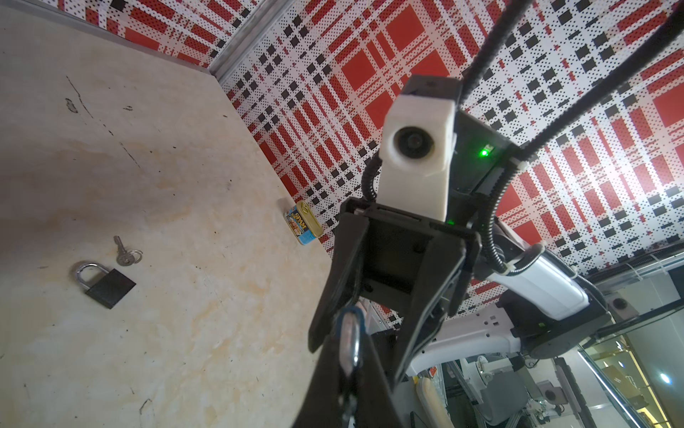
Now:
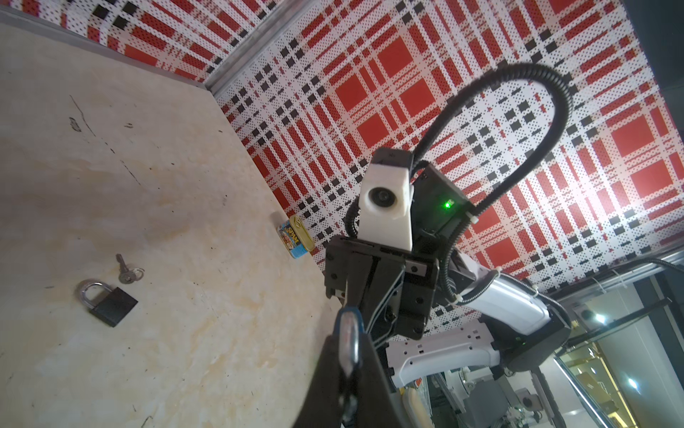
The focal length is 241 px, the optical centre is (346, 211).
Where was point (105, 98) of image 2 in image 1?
[103, 80]
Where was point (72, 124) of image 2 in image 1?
[68, 105]
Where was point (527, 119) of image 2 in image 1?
[553, 89]
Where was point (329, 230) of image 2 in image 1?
[339, 216]
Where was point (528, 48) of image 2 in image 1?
[555, 8]
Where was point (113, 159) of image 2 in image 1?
[111, 141]
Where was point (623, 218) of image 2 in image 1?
[664, 196]
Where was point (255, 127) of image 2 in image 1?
[261, 112]
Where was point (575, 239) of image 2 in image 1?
[607, 221]
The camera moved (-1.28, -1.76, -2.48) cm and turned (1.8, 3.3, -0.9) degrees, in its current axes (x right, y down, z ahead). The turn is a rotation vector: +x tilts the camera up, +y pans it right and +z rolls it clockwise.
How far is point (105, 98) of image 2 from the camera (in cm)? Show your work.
In image 1: (103, 80)
Lens distortion: small, but non-square pixels can throw off triangulation
Depth by eye ≈ 39.3 cm
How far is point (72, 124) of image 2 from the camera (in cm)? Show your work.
In image 1: (68, 105)
Lens distortion: small
With the camera's turn undone = (68, 105) rotated by (-1.8, -3.3, 0.9) degrees = (40, 102)
Disparity in x = 40 - 72 = -32 px
Pixels from centre = 40 - 346 = -306 px
Depth = (focal length * move right - pixels from centre * move ahead) / disparity = (241 * (-1.28) - (-306) * (-2.48)) / (-32) = (-308.48 - 758.88) / (-32) = -1067.36 / (-32) = 33.4 cm
